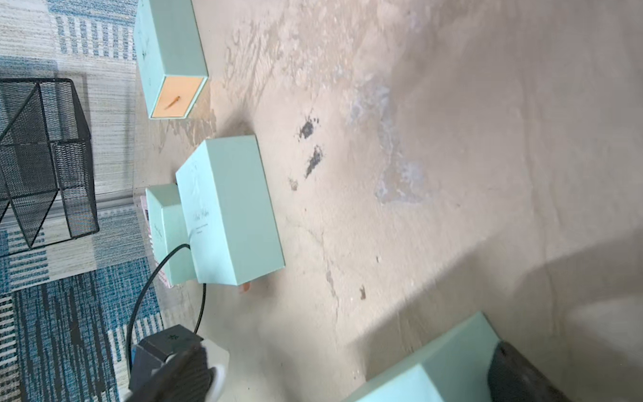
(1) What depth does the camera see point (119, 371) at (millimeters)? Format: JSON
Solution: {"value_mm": 770}
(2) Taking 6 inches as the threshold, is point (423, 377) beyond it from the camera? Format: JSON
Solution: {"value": false}
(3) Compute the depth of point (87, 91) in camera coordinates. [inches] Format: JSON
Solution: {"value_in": 24.3}
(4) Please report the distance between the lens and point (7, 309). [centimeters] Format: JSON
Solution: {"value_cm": 74.1}
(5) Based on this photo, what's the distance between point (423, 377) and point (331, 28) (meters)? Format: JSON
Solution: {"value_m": 0.142}
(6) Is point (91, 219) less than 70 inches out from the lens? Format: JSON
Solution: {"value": true}
